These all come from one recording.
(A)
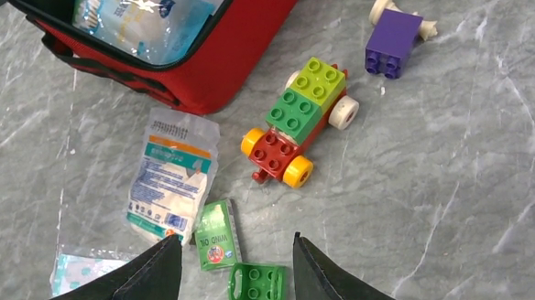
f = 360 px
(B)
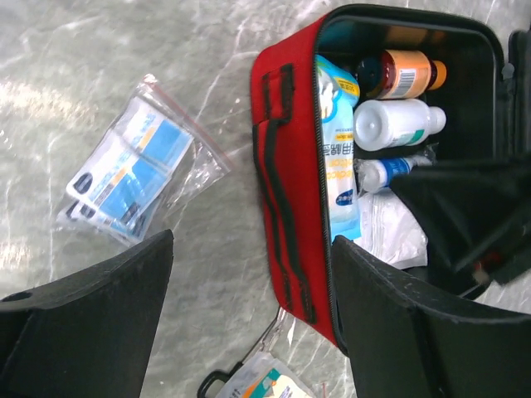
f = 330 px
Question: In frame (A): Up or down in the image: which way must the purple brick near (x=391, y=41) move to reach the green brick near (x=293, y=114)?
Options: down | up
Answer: down

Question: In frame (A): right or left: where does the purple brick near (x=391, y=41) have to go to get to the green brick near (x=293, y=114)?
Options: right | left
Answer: left

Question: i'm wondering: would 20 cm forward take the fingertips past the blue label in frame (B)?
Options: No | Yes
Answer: Yes

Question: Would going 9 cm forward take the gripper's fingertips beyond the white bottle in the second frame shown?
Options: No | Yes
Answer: No

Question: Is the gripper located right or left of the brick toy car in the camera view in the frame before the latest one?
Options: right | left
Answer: left

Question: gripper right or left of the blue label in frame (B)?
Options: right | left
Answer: left

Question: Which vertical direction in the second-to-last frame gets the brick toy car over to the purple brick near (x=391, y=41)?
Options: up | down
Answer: up

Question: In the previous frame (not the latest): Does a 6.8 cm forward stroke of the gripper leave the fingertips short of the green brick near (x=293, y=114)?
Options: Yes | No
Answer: Yes

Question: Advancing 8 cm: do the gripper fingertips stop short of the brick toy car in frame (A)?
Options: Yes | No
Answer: Yes

